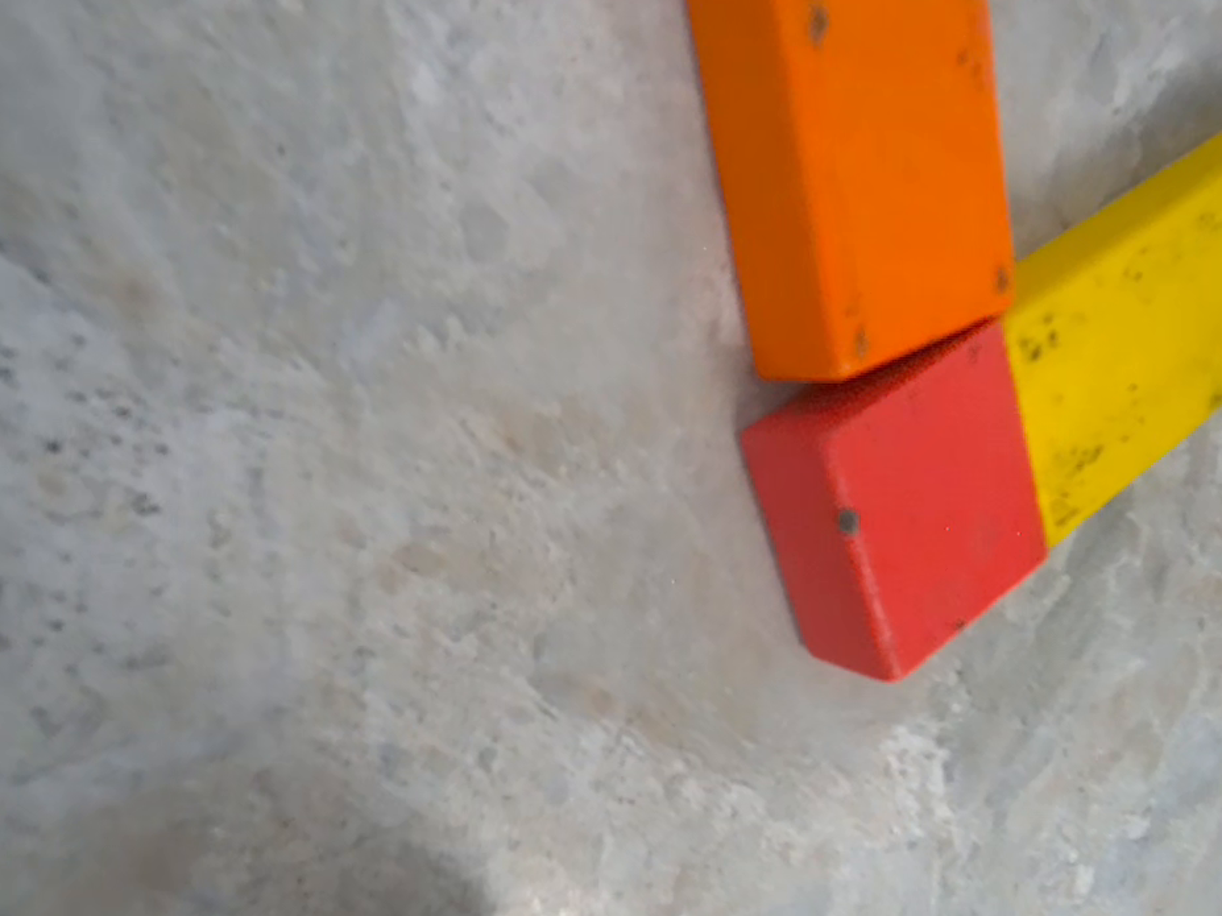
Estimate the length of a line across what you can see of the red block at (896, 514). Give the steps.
Real span: about 3.3 cm
Edge pixels: (776, 553), (1031, 472)
Span in the image = sqrt((1031 - 776)^2 + (553 - 472)^2) = 268 px
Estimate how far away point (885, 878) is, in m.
0.131
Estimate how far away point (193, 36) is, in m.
0.075
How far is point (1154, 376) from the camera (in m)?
0.117
